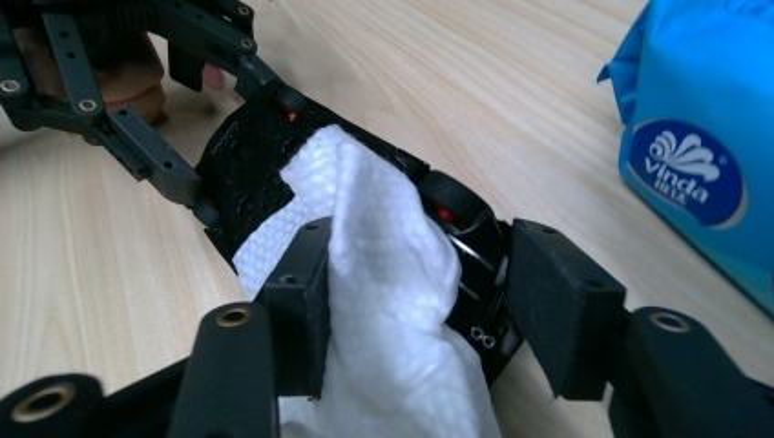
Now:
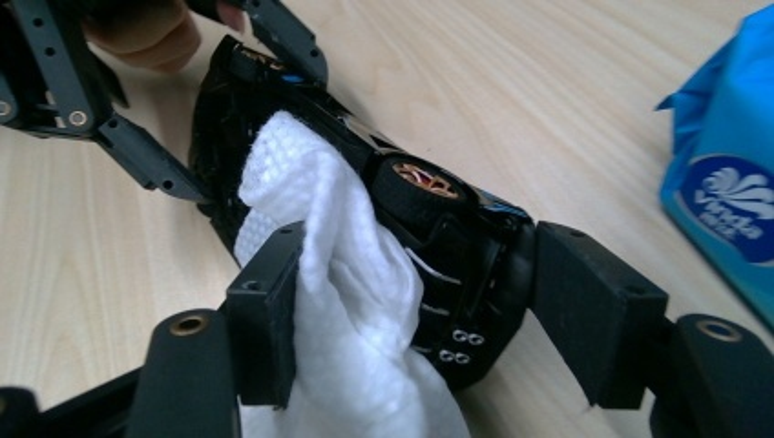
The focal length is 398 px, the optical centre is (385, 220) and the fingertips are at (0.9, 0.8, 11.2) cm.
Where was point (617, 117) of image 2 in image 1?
[571, 93]
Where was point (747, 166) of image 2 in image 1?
[682, 128]
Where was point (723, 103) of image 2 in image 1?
[649, 66]
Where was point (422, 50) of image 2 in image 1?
[374, 57]
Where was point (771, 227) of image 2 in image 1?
[717, 188]
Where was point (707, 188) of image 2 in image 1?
[654, 155]
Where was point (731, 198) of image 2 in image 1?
[675, 162]
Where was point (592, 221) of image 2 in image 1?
[553, 204]
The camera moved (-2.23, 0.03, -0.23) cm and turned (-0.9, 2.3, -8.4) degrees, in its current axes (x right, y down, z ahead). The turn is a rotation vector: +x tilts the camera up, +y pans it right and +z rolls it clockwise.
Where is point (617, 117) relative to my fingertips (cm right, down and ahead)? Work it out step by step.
Match in image 1: (571, 93)
Lens distortion: small
With the camera's turn undone = (571, 93) rotated by (0.9, -2.3, 8.4) degrees = (569, 116)
Shift in x = 569 - 617 = -48 px
Pixels from centre = 569 - 385 = 184 px
Depth = (focal length * move right - pixels from centre * move ahead) / shift = (398 * (-2.23) - 184 * (-0.23)) / (-48) = (-887.54 - (-42.32)) / (-48) = -845.22 / (-48) = 17.6 cm
Right of the camera = (x - centre x) * depth / focal length = (617 - 385) * 17.6 / 398 = 10.3 cm
Down from the camera = (y - centre y) * depth / focal length = (117 - 220) * 17.6 / 398 = -4.6 cm
From the fingertips = (right, down, depth) - fingertips = (10.3, -4.6, 17.6) - (0.9, 0.8, 11.2) = (9.4, -5.4, 6.4) cm
Between the fingers? no
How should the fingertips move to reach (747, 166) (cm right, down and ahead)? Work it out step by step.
Match in image 1: (682, 128)
Lens distortion: small
With the camera's turn undone = (682, 128) rotated by (0.9, -2.3, 8.4) degrees = (669, 166)
Shift in x = 669 - 747 = -78 px
Pixels from centre = 669 - 385 = 284 px
Depth = (focal length * move right - pixels from centre * move ahead) / shift = (398 * (-2.23) - 284 * (-0.23)) / (-78) = (-887.54 - (-65.32)) / (-78) = -822.22 / (-78) = 10.5 cm
Right of the camera ≈ 9.7 cm
Down from the camera ≈ -1.5 cm
From the fingertips = (right, down, depth) - fingertips = (9.7, -1.5, 10.5) - (0.9, 0.8, 11.2) = (8.8, -2.3, -0.7) cm
Between the fingers? no
